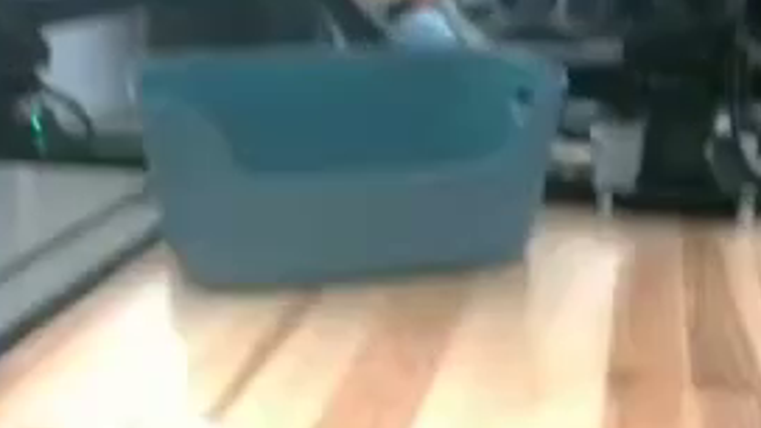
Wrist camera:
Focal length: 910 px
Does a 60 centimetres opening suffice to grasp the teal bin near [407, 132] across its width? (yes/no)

yes

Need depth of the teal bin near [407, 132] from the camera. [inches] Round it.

~28 inches

